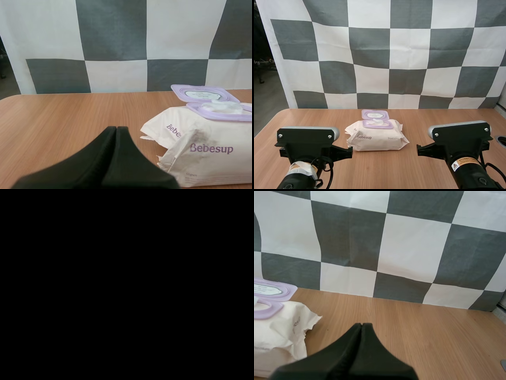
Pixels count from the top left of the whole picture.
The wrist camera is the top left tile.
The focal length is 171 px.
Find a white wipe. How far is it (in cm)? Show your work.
Position in the image: (226, 107)
Endpoints: (201, 105), (242, 108)
Apparent span = sqrt((242 - 201)**2 + (108 - 105)**2) = 41 px
Real span ~ 6.0 cm
Distance from the camera = focal length * real span / apparent span = 171 * 6.0 / 41 = 25.0 cm
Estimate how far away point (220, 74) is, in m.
0.440
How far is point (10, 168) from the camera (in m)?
0.264
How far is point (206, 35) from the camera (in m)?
0.382
